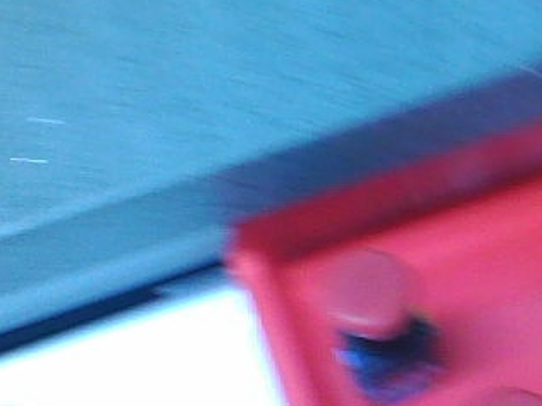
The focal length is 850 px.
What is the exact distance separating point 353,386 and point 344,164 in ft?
0.339

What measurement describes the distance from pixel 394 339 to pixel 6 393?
206mm

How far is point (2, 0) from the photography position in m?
0.471

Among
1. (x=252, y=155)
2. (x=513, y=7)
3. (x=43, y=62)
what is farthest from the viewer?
(x=43, y=62)

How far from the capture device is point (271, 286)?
1.331 feet

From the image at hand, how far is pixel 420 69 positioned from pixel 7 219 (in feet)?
0.634

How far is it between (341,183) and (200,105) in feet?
0.244

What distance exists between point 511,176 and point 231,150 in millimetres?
154

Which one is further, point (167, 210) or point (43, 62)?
point (43, 62)

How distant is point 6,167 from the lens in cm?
39.1

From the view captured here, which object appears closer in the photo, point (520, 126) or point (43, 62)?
point (520, 126)

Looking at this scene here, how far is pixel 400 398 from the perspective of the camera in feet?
1.233

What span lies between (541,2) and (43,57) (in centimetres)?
24.3

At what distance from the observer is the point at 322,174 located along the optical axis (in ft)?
1.266

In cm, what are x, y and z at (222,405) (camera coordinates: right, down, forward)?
(-2.3, 9.6, 40.0)

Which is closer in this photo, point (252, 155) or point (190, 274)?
point (252, 155)

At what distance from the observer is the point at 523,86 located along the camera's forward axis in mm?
376

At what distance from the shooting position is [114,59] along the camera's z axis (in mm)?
425

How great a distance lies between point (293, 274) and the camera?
0.434 m

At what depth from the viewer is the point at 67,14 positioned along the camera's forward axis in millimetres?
454

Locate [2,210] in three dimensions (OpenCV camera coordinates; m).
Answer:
(-0.117, 0.004, 0.374)

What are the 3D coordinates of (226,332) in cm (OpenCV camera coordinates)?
(-2.3, 6.6, 42.6)

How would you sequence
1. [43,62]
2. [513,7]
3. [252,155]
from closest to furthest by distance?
[252,155] < [513,7] < [43,62]
